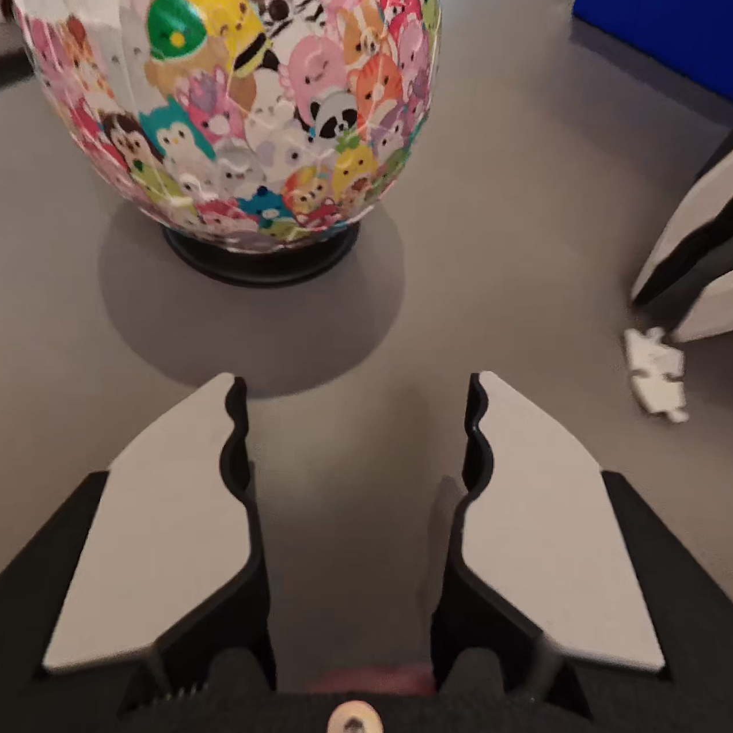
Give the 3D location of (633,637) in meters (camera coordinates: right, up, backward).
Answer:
(0.035, -0.036, -0.059)

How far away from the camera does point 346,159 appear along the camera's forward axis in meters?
0.139

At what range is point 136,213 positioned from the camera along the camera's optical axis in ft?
0.707

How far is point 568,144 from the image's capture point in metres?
0.282

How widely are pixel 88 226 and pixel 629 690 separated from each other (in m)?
0.240

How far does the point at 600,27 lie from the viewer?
35.0 centimetres

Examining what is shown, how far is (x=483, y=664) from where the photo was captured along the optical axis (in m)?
0.055

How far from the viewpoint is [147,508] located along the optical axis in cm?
7.8

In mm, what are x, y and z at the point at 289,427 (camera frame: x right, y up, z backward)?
(-30, -24, -174)

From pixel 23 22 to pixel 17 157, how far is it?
12.2 centimetres

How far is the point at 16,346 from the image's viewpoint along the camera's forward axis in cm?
17.6

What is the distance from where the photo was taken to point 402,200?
0.795 feet

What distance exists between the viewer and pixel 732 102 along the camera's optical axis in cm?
32.7

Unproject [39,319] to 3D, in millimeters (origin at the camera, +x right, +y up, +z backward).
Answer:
(-129, 17, -183)
